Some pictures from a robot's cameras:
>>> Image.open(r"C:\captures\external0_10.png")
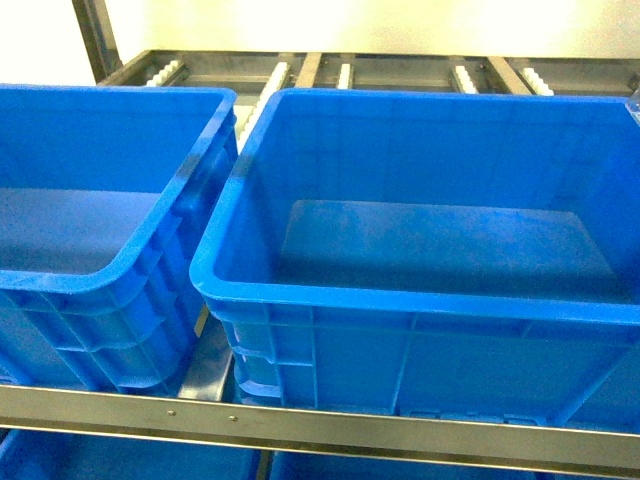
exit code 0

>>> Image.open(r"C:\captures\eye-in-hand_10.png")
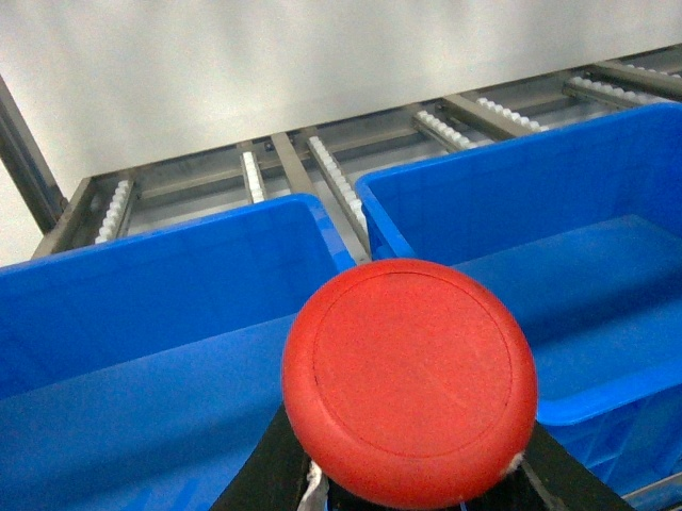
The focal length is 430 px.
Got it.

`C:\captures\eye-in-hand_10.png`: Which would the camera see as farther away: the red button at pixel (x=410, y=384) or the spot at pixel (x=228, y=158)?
The spot at pixel (x=228, y=158)
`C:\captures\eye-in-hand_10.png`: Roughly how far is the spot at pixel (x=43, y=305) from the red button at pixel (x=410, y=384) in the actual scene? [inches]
19.4 inches
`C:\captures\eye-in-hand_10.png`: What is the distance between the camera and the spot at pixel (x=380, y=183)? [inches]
18.4 inches
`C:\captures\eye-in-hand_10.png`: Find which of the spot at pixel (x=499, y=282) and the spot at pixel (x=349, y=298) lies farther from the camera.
The spot at pixel (x=499, y=282)
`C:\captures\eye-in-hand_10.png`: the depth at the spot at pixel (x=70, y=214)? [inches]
33.2 inches
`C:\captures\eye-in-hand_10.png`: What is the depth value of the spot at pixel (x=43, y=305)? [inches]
17.2 inches
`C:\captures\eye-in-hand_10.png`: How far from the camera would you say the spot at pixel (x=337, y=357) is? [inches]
2.5 inches
